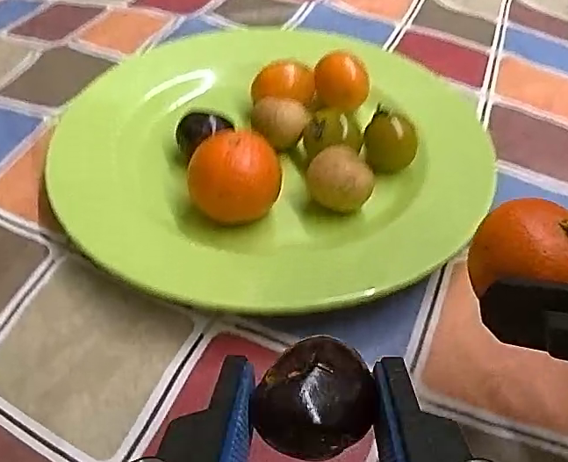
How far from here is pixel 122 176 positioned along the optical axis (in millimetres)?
245

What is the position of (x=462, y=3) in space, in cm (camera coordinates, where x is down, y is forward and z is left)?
(-21.1, 44.8, -16.2)

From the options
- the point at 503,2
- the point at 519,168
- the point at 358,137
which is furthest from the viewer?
the point at 503,2

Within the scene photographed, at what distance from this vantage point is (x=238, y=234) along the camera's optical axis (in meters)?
0.228

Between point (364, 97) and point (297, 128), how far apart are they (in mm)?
54

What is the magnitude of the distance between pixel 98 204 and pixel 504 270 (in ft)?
0.540

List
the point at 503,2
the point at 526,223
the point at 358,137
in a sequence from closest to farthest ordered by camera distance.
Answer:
the point at 526,223
the point at 358,137
the point at 503,2

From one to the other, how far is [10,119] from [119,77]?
76 mm

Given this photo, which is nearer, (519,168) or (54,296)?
(54,296)

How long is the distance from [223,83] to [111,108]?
0.069m

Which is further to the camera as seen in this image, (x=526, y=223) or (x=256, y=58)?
(x=256, y=58)

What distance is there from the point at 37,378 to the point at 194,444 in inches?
4.87

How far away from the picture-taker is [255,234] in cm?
22.8

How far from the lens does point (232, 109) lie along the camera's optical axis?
293mm

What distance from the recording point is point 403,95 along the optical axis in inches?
11.59

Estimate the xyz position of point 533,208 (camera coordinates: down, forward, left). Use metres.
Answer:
(-0.006, 0.138, -0.069)

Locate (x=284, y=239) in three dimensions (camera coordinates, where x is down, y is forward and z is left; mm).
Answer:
(4, 227, 0)

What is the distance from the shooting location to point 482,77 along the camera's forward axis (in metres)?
0.346

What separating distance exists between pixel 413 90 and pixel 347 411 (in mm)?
232

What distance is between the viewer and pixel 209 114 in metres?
0.254

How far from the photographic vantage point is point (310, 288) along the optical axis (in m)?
0.193

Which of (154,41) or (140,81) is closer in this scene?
(140,81)

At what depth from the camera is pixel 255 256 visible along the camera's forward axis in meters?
0.210
